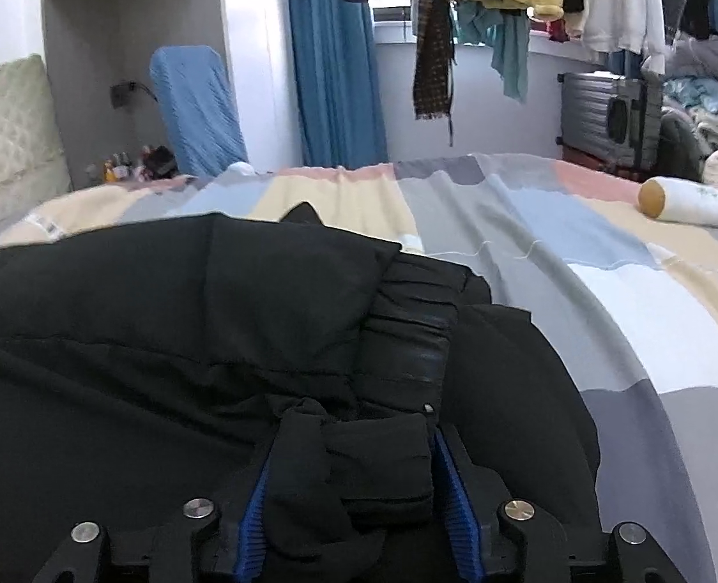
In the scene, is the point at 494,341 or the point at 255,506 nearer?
the point at 255,506

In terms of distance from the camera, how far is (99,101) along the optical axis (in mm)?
991

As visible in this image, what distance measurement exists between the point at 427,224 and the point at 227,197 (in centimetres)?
33.4

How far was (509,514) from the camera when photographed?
6.3 cm

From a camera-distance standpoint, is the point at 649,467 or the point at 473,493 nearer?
the point at 473,493

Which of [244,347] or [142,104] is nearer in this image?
[244,347]

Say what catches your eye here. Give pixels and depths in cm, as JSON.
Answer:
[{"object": "patchwork bed", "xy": [681, 304], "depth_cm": 28.8}, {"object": "elastic cuff", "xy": [412, 323], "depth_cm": 11.9}]

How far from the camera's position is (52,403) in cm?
10.2

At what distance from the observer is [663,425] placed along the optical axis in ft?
0.577

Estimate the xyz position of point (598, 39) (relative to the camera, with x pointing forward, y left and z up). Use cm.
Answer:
(92.8, -79.0, 87.1)

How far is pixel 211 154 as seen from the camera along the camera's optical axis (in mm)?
975

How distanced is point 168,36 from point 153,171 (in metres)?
0.497

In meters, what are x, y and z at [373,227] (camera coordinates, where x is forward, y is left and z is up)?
(0.465, -0.017, 0.076)

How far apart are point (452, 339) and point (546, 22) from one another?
6.701 ft

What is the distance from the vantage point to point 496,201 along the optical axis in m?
0.496

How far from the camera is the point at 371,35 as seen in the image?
5.233ft

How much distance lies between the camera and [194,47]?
869mm

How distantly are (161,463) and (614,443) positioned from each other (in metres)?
0.226
